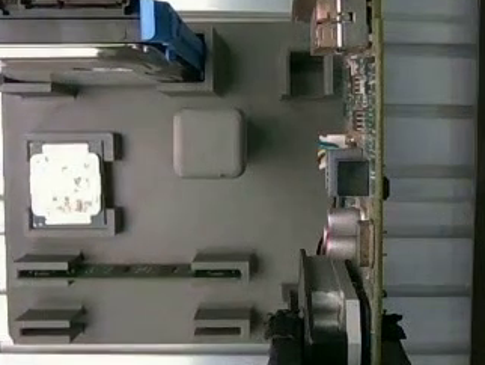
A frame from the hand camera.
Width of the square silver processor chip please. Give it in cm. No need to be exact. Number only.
5
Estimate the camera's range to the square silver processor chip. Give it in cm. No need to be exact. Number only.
37
